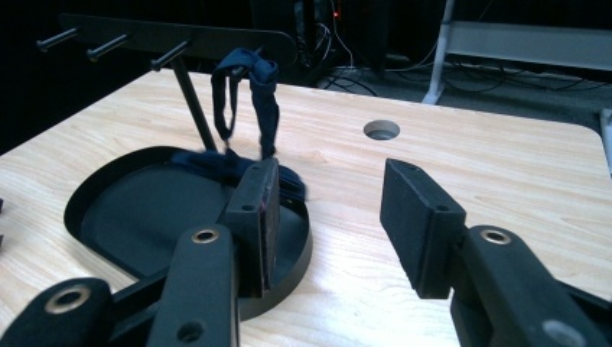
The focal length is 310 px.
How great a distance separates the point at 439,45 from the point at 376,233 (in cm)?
140.8

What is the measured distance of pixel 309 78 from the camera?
1722 mm

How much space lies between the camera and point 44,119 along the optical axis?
1011 mm

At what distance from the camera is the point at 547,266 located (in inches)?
10.42

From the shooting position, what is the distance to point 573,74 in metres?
1.604

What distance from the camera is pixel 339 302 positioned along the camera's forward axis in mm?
262

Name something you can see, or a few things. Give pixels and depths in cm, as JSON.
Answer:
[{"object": "tray", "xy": [80, 207], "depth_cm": 36.8}]

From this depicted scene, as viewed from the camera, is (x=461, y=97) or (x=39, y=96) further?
(x=461, y=97)

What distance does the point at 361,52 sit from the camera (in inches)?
71.85

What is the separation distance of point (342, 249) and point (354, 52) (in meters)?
1.780

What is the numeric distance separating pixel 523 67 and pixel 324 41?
3.596 feet

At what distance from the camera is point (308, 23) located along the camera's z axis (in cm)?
171.1

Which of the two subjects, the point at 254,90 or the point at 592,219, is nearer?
the point at 254,90

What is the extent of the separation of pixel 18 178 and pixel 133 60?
96.8cm

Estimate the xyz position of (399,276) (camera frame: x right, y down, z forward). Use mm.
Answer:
(82, 90, 273)

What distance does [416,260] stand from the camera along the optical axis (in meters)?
0.079

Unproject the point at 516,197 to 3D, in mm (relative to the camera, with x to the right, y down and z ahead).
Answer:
(217, 25, 322)

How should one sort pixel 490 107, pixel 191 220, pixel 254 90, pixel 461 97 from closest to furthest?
pixel 254 90 < pixel 191 220 < pixel 490 107 < pixel 461 97
